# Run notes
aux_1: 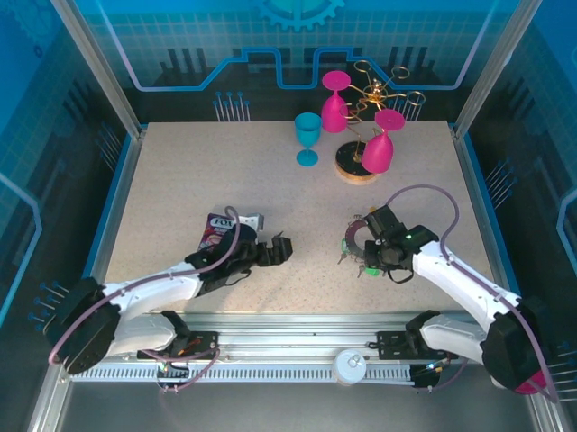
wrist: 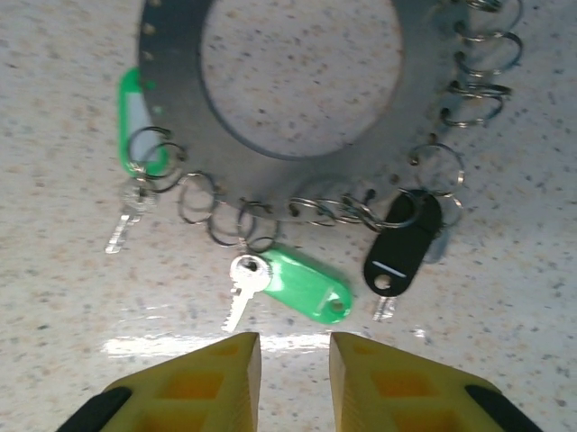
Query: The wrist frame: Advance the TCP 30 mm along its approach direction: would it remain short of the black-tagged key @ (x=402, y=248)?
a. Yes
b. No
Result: a.
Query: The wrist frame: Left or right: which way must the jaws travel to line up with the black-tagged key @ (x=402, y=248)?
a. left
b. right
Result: b.
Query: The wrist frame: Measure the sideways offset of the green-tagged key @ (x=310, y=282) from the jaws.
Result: right by 8 mm
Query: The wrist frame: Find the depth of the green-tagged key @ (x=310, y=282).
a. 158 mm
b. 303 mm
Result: a.
